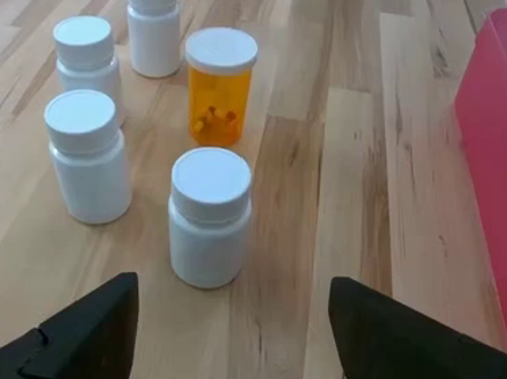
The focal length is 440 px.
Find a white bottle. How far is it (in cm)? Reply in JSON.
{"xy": [212, 176], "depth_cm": 19.4}
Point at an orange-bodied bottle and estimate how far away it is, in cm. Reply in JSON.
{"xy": [220, 48], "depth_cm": 26.6}
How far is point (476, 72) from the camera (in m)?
0.300
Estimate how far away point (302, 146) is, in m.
0.311
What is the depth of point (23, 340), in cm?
7.0
